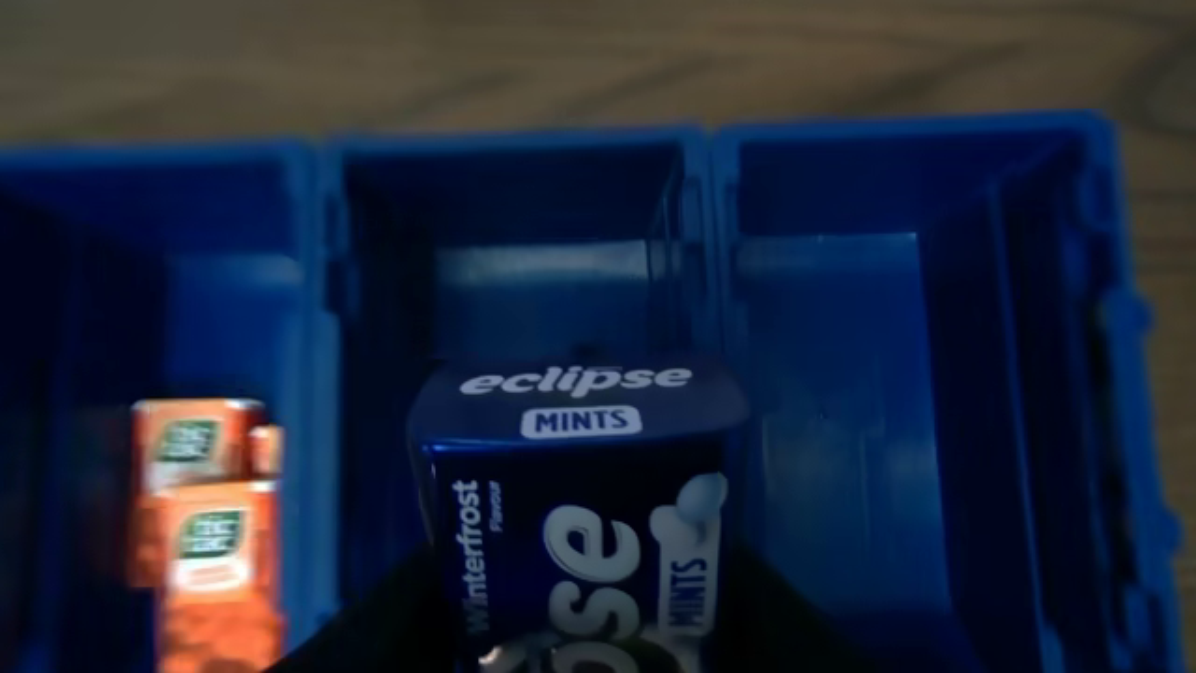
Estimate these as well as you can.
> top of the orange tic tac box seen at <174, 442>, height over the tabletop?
1.0 inches.
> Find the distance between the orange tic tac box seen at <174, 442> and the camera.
8.1 inches.
